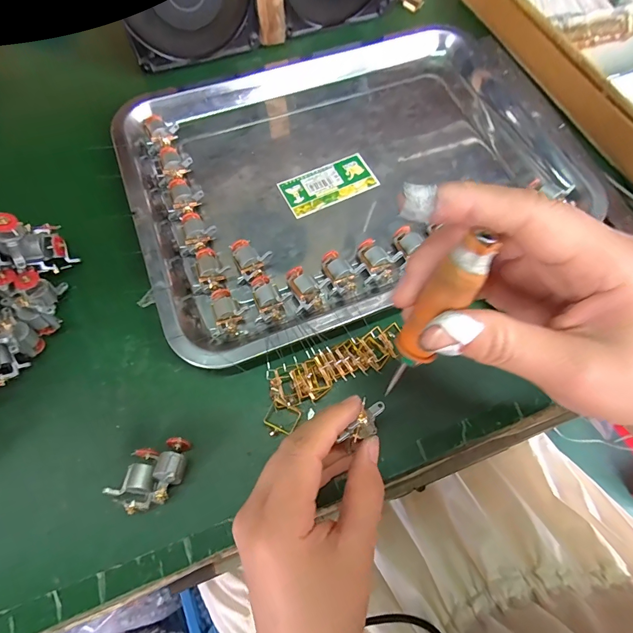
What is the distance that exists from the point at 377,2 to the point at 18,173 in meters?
0.407

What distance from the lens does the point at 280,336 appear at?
0.824ft

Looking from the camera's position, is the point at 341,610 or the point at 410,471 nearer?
the point at 341,610

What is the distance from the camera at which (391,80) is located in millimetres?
383

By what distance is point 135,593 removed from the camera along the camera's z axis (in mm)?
215

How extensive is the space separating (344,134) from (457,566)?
0.398 m

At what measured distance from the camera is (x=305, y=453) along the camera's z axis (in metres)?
0.177

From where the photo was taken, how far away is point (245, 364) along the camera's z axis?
244mm

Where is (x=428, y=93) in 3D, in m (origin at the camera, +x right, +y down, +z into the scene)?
(0.109, -0.215, 0.365)

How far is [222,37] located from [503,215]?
14.77 inches

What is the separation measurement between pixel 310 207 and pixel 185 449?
0.204 m

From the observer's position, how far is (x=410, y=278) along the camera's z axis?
0.496 feet

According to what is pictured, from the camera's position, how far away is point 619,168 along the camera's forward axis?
32.7 cm

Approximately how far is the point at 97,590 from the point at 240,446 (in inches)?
4.16

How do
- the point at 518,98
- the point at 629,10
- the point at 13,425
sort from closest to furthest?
1. the point at 13,425
2. the point at 518,98
3. the point at 629,10

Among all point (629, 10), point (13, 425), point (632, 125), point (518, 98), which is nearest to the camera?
point (13, 425)

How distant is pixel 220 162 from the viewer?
0.328m

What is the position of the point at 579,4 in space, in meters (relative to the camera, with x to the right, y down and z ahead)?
(0.264, -0.313, 0.379)

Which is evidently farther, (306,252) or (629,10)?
(629,10)

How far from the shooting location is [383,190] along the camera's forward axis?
1.048 ft

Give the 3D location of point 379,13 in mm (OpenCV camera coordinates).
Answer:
(69, -328, 410)

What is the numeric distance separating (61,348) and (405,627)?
35.5 cm

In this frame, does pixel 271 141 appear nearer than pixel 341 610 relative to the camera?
No
